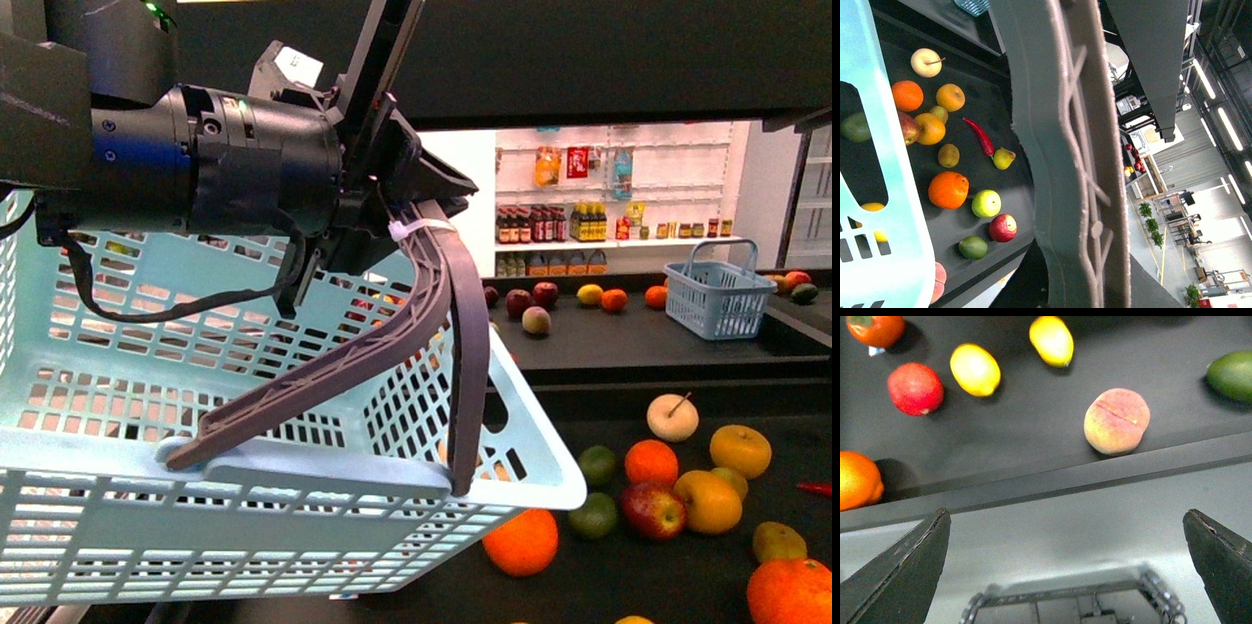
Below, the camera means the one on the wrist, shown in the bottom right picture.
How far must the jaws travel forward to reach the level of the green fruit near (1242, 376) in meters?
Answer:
0.256
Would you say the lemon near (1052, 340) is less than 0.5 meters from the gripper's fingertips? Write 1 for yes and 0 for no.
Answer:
1
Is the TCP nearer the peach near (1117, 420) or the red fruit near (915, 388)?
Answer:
peach
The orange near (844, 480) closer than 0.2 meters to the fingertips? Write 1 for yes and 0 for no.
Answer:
0
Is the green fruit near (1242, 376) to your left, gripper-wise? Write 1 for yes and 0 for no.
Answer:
0
